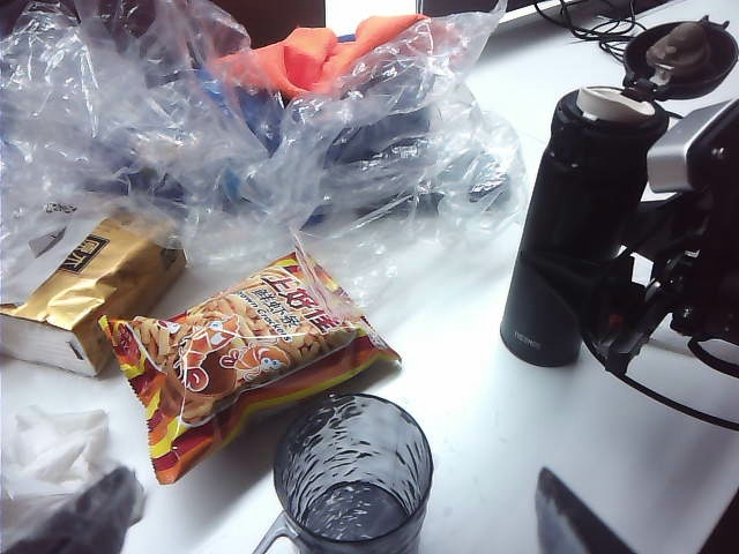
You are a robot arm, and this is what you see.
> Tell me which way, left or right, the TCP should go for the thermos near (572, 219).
right
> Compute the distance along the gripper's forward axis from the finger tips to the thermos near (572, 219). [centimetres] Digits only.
23.4
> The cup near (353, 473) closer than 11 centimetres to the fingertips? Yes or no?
No
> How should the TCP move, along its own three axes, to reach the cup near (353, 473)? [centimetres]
left by 0.8; down by 17.9; forward by 15.7
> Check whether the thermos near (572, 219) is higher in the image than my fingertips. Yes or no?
Yes
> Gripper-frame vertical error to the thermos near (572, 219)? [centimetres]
down by 4.5
